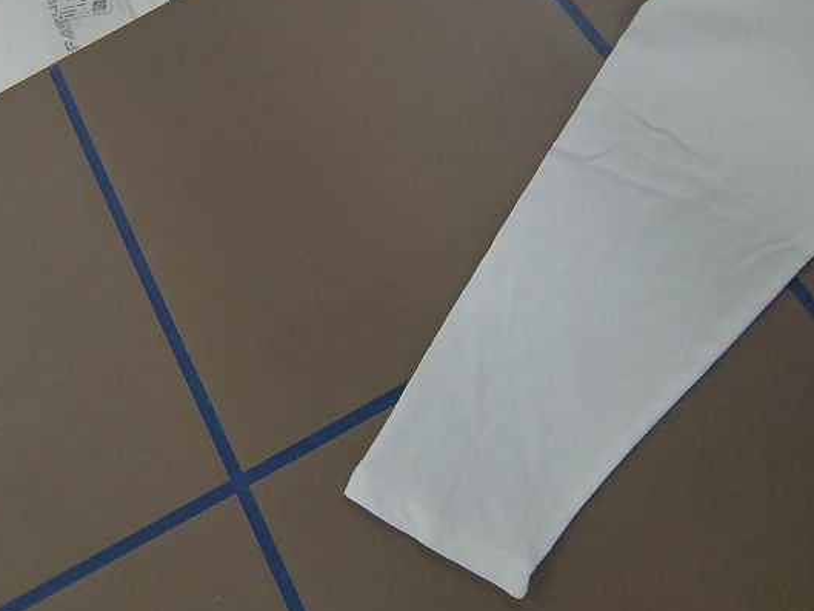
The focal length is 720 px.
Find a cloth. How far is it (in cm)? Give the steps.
Pixel: (663, 220)
Opposite edges: (540, 167), (766, 302)
Size in pixels = sqrt((766 - 540)**2 + (302 - 167)**2) = 263 px
Physical size ~ 17.8 cm
Depth = focal length * physical size / size in pixels = 720 * 17.8 / 263 = 48.7 cm
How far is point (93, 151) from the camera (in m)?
0.603
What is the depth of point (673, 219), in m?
0.513
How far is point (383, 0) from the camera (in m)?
0.608
